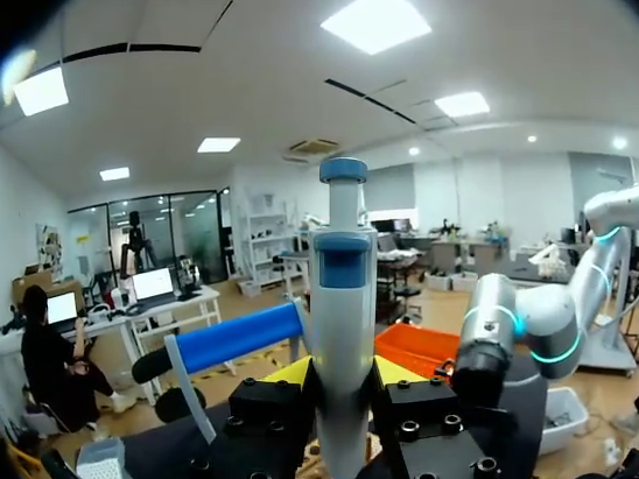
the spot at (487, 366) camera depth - 20 centimetres
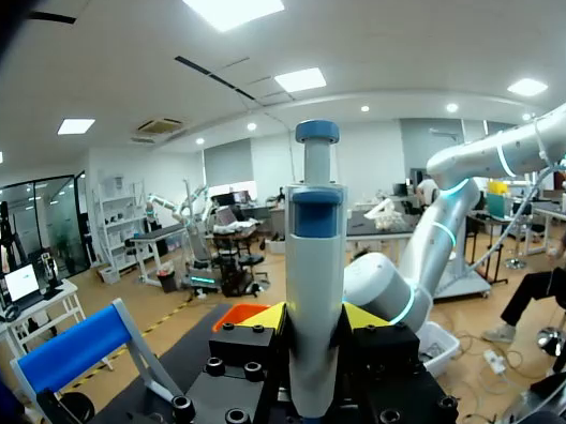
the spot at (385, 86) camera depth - 294 centimetres
